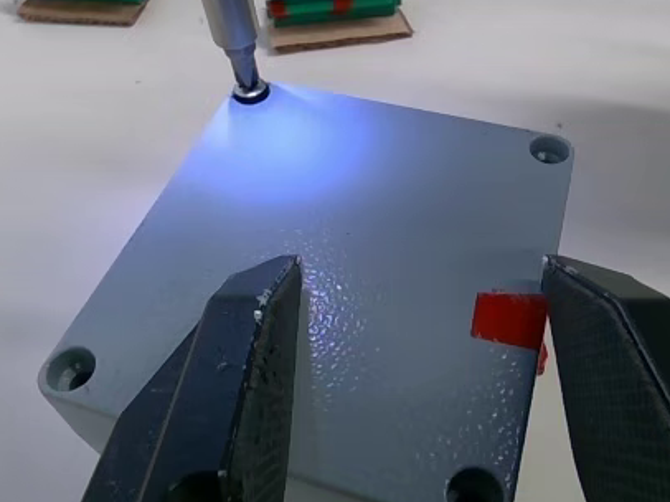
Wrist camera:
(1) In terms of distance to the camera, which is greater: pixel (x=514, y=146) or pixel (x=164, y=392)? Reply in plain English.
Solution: Pixel (x=514, y=146) sits farther back.
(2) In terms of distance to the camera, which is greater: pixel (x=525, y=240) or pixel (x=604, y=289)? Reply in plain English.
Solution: Pixel (x=525, y=240) sits farther back.
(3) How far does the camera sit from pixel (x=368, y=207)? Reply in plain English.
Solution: About 4.6 inches from the camera.
